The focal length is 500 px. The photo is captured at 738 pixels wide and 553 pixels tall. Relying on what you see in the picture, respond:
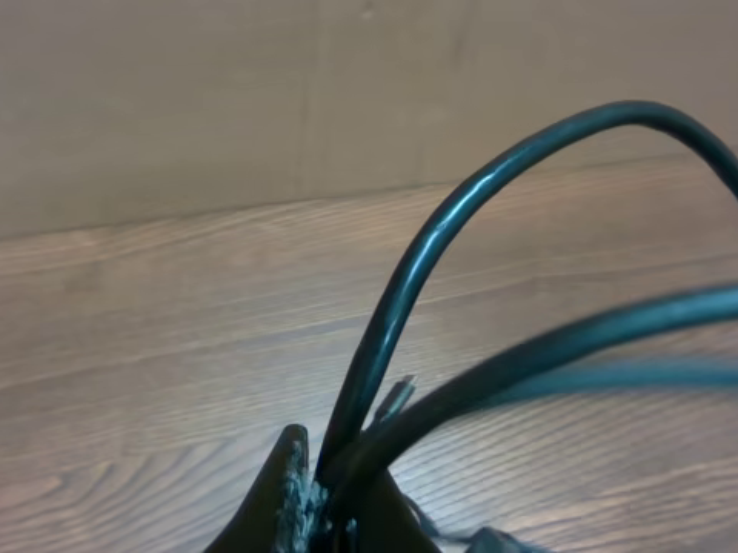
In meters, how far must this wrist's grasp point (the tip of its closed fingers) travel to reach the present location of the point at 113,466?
0.375

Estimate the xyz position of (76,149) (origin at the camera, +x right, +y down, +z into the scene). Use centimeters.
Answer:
(-26.8, -11.6, 43.9)

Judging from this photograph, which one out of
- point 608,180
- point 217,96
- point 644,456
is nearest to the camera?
point 217,96

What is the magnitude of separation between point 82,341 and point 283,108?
28.9 centimetres

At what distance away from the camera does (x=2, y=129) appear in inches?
15.79

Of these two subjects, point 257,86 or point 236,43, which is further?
point 257,86

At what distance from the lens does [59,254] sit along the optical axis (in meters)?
0.489

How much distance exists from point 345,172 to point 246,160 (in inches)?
4.55

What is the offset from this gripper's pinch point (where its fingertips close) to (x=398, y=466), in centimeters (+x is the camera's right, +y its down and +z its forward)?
(3.2, 12.9, 33.5)

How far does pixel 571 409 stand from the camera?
19.22 inches

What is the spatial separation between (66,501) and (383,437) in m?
0.401

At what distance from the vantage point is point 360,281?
53.2 centimetres

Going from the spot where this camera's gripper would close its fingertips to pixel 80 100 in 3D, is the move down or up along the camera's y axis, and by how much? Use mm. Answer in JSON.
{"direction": "up", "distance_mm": 183}

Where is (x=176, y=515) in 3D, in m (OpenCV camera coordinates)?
(-0.150, 0.186, 0.377)

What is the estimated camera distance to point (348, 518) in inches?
3.08

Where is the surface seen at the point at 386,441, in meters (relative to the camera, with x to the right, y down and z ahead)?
(0.003, 0.027, 0.081)

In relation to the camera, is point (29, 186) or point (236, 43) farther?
point (29, 186)

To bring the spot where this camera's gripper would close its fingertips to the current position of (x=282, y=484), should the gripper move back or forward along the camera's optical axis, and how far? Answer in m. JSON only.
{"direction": "back", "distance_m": 0.026}

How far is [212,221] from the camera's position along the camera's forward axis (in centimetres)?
54.6

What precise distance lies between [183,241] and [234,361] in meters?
0.153

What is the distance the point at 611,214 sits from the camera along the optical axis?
2.149 feet

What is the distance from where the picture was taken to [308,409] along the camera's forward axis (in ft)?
1.455

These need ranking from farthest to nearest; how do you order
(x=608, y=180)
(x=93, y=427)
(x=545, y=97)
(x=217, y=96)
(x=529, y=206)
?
(x=608, y=180) > (x=529, y=206) > (x=545, y=97) > (x=217, y=96) > (x=93, y=427)

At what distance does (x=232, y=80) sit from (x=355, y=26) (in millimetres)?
117

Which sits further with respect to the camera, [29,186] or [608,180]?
[608,180]

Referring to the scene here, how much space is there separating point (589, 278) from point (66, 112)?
1.833 feet

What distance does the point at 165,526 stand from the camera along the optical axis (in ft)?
1.221
